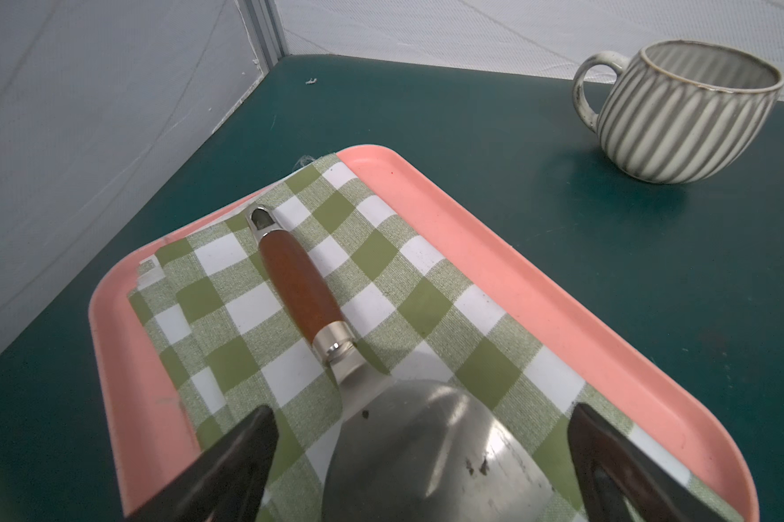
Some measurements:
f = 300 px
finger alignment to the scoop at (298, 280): Left: 6.7cm; up: 0.4cm.
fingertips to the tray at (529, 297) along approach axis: 9.1cm.
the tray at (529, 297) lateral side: Right.
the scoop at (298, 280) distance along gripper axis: 7.8cm.
